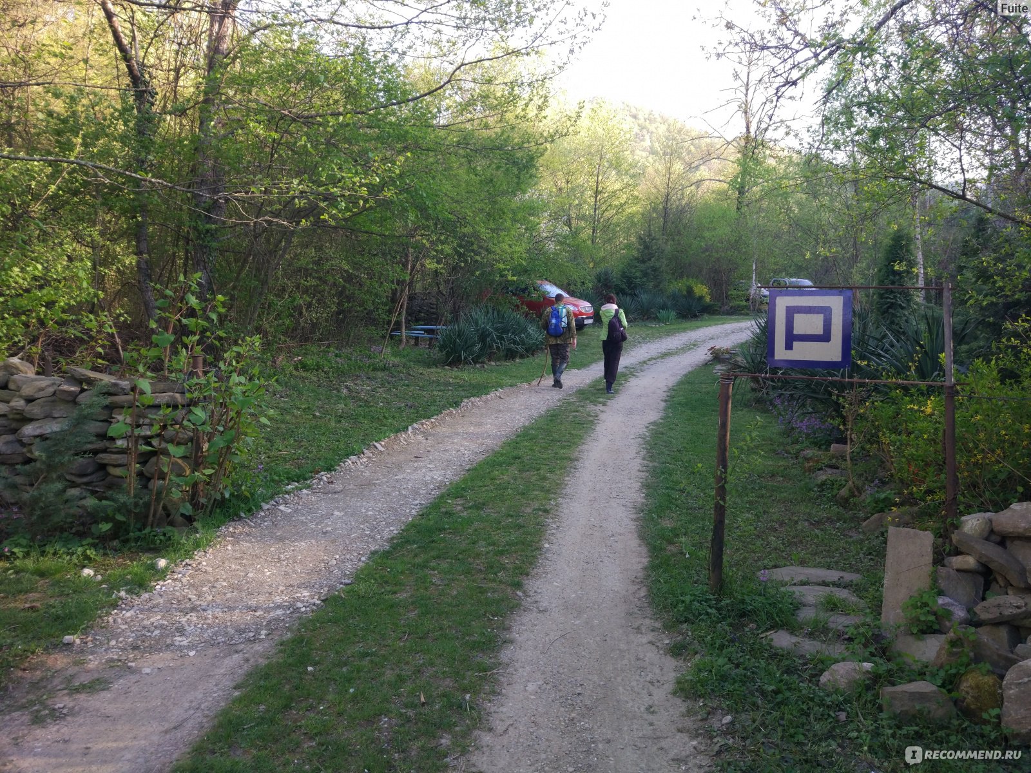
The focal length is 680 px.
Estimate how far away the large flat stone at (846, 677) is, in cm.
368.2
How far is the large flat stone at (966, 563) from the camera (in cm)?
408.6
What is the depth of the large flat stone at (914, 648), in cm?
374.8
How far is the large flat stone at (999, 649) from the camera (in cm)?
353.3
